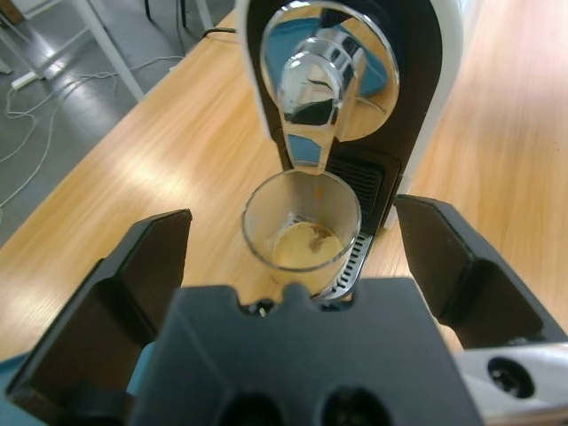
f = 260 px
Input: What distance separates pixel (289, 194) from the camera?
A. 19 centimetres
B. 9 centimetres
Output: A
Input: Depth to pixel (125, 92), please.
A. 95 centimetres
B. 172 centimetres
Output: B
Input: How do pixel (261, 27) and pixel (403, 361) compare, which is closer to the camera?
A. pixel (403, 361)
B. pixel (261, 27)
Output: A
Input: What's the z-distance of pixel (496, 198) from the camera?
A. 12 centimetres
B. 26 centimetres
Output: B
Input: Work out how far pixel (515, 158) is from the camera's viewpoint.
A. 20 centimetres
B. 28 centimetres
Output: B
